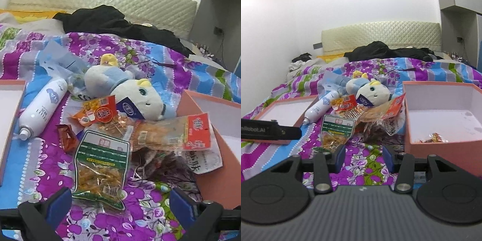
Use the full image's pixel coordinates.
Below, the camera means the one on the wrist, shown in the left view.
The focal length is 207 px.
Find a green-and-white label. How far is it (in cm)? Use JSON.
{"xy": [101, 168], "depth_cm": 34.9}
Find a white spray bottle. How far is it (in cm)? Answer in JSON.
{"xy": [44, 105], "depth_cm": 41.6}
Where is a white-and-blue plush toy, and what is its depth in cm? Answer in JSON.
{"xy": [135, 94], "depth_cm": 46.0}
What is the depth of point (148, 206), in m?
0.331
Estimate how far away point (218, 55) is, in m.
1.984
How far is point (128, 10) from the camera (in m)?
1.648
